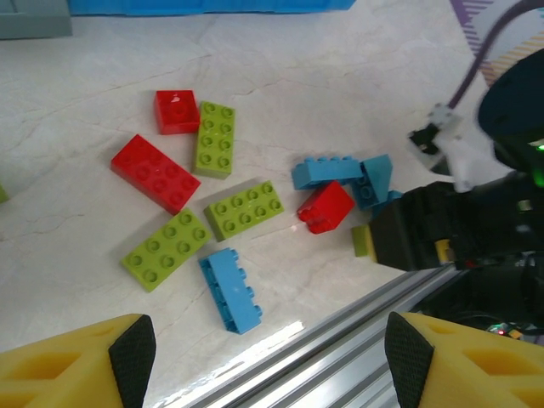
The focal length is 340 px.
- Moving sideways, through which edge could the red plastic brick at (176, 110) leave the frame after the shorter trip: right or left?
- Left.
- If the arm reached for the image centre instead of the red block at (161, 178), which way would it need to shift to reach the red block at (161, 178), left or right?
- Left.
- Suppose the image is a map with north at the bottom. Is the light blue brick at (240, 314) north of the red plastic brick at (176, 110)?
- Yes.
